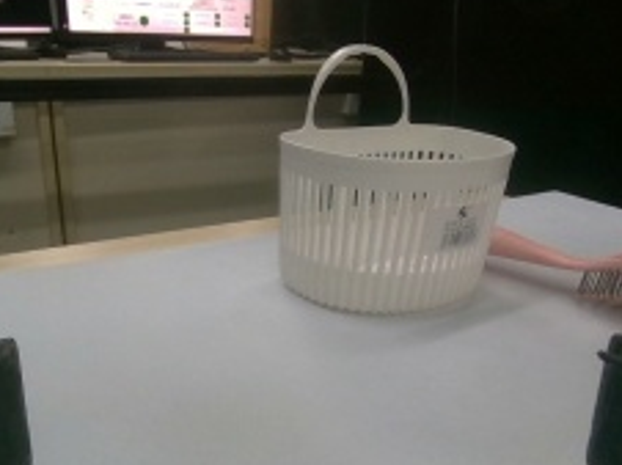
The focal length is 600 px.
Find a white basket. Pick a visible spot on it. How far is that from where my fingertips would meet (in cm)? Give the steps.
Where the fingertips would meet: pixel (299, 361), depth: about 11.4 cm
White basket: pixel (392, 191), depth: about 34.0 cm
Forward = object depth - fingertip depth = 34.0 - 11.4 = 22.6 cm
Right of the fingertips: about 7.2 cm
Down from the fingertips: about -8.2 cm
Distance = sqrt(forward^2 + right^2 + down^2) = sqrt(22.6^2 + 7.2^2 + (-8.2)^2) = 25.1 cm
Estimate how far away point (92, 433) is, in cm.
26.6
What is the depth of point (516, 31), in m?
1.219
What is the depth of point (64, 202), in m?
1.495
